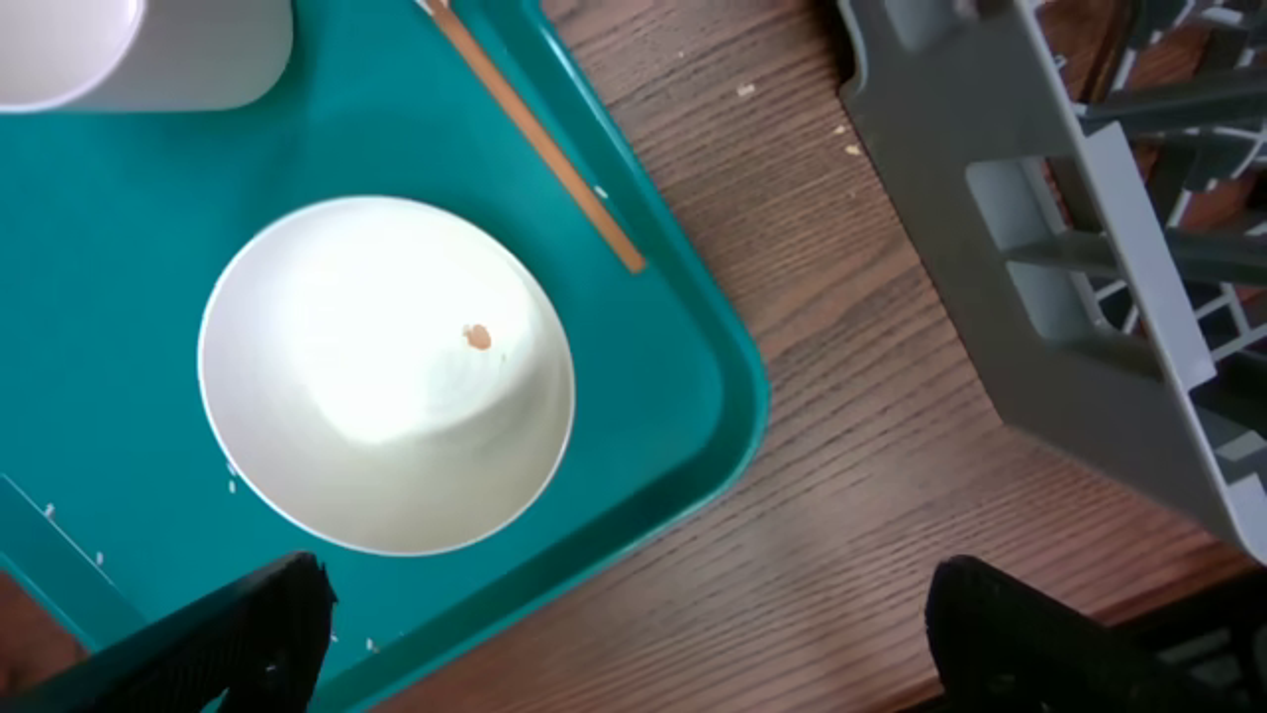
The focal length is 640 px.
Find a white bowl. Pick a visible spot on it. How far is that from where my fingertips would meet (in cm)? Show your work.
Where the fingertips would meet: at (626, 590), depth: about 9.5 cm
White bowl: at (387, 377), depth: about 24.8 cm
Ahead = object depth - fingertip depth = 24.8 - 9.5 = 15.3 cm
Right of the fingertips: about -9.3 cm
Down from the fingertips: about -2.6 cm
Total distance = sqrt(ahead^2 + right^2 + down^2) = sqrt(15.3^2 + (-9.3)^2 + (-2.6)^2) = 18.1 cm
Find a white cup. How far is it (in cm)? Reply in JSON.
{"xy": [137, 48], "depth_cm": 14.5}
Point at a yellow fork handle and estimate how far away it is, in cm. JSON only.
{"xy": [535, 137], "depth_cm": 22.5}
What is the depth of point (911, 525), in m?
0.271
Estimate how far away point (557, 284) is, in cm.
24.2
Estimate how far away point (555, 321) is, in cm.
20.0
